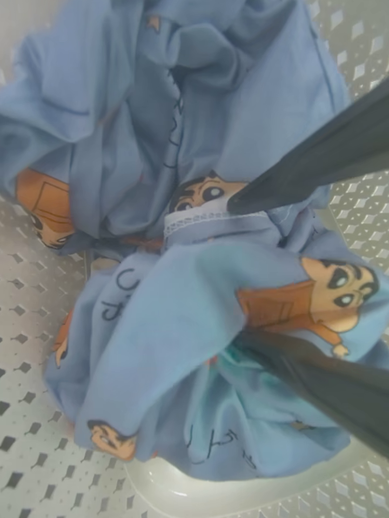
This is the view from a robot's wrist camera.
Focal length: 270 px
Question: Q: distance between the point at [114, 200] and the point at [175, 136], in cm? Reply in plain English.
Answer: Straight line: 4.8 cm.

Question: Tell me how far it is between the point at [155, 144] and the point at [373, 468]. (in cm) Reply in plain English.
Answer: Estimated: 24.4 cm.

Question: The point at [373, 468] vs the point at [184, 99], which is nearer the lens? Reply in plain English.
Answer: The point at [184, 99], by the look of it.

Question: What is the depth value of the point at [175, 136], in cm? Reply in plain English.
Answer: Approximately 14.0 cm.

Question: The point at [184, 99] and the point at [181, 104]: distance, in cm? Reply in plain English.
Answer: ~0.4 cm

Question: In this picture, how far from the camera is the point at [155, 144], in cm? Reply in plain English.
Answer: Maybe 14.5 cm.

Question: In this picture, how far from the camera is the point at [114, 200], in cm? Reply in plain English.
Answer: I'd say 14.5 cm.

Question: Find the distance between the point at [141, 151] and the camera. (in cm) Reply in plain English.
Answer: About 14.2 cm from the camera.

